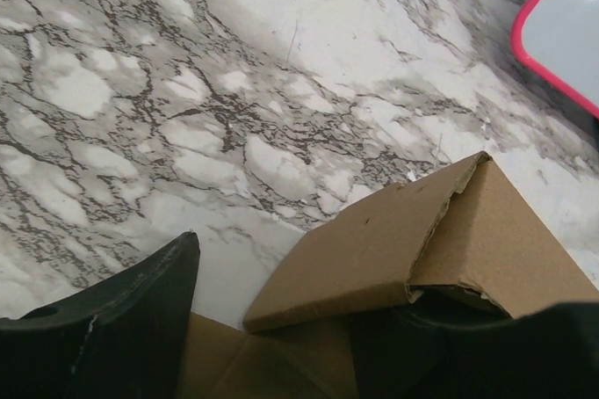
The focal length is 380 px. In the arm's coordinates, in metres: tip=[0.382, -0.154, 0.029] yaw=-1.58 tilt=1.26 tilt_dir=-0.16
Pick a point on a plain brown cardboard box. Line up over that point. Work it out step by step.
Plain brown cardboard box: at (445, 232)
Going straight down, the gripper lands at: (251, 248)
Error right in the image ≈ 0.012 m
Error up in the image ≈ -0.013 m, after correcting for the viewing angle (in raw pixels, the point is above the landing spot)
Image right, in the arm's axes = (cos(yaw), sin(yaw)) = (cos(-1.58), sin(-1.58)) = (-0.009, -1.000)
Image up, in the arm's axes = (-sin(yaw), cos(yaw)) = (1.000, -0.009)
Move = error right × image right + error up × image up = 0.012 × (-0.009, -1.000) + (-0.013) × (1.000, -0.009) = (-0.013, -0.012) m
New position = tip + move = (0.382, -0.154) + (-0.013, -0.012) = (0.369, -0.166) m
Distance to move = √((-0.013)² + (-0.012)²) = 0.018 m
Already lined up (within 0.02 m)? 0.018 < 0.02, so yes
